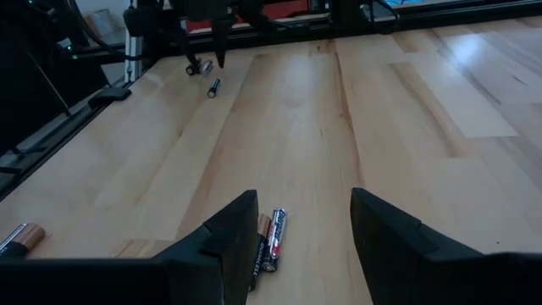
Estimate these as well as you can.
[request] left or right for the AA battery at (27, 235)
[reply] Left.
[request] How far does the hand have to reach forward to get level with the AA battery at (27, 235)? I need it in centimeters. Round it.
[reply] 7 cm.
[request] in gripper frame, up/down to the AA battery at (27, 235)? I need it in centimeters. Round it.
[reply] 7 cm down.
